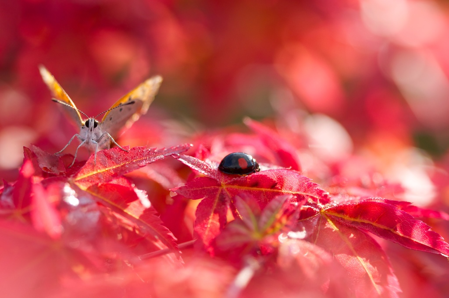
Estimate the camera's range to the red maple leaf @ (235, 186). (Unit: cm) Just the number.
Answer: 5.6
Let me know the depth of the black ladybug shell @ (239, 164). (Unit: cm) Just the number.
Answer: 5.6
